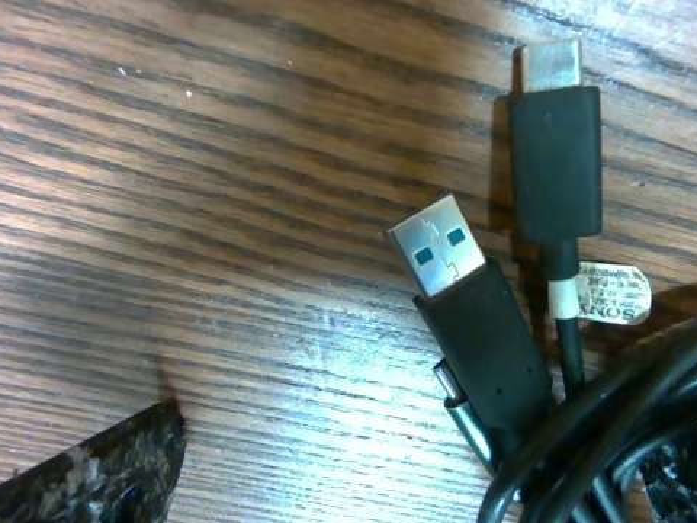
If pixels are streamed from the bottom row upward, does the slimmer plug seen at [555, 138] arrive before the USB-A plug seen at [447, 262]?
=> no
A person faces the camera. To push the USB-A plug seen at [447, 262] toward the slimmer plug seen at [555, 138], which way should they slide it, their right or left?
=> left
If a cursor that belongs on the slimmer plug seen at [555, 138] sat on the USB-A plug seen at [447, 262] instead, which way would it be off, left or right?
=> left
